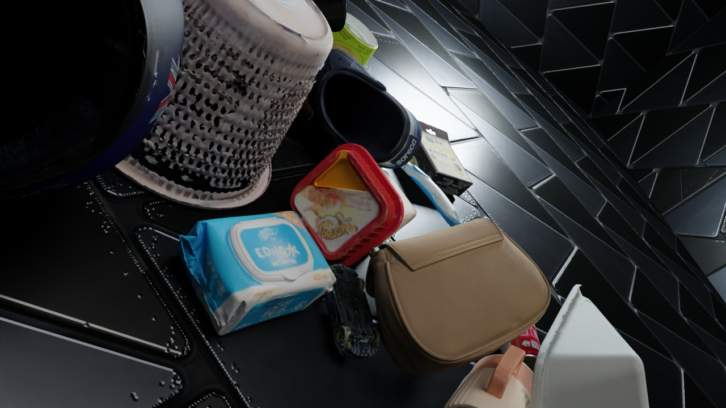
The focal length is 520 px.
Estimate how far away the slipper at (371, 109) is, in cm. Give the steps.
Edges: (319, 71), (409, 161)
Real size across the view: about 17.3 cm
Size in the image = sqrt((409 - 319)^2 + (161 - 71)^2) = 127 px
Distance = focal length * real size / size in the image = 520 * 17.3 / 127 = 70.8 cm
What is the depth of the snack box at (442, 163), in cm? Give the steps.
Edges: (421, 133), (472, 184)
Real size across the view: about 13.1 cm
Size in the image = sqrt((472 - 421)^2 + (184 - 133)^2) = 72 px
Distance = focal length * real size / size in the image = 520 * 13.1 / 72 = 94.6 cm
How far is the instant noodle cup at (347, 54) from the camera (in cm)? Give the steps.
Edges: (349, 13), (312, 91)
Real size across the view: about 14.0 cm
Size in the image = sqrt((349 - 312)^2 + (91 - 13)^2) = 86 px
Distance = focal length * real size / size in the image = 520 * 14.0 / 86 = 84.7 cm
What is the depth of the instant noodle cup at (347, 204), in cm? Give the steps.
Edges: (316, 165), (378, 245)
Real size across the view: about 12.1 cm
Size in the image = sqrt((378 - 316)^2 + (245 - 165)^2) = 101 px
Distance = focal length * real size / size in the image = 520 * 12.1 / 101 = 62.3 cm
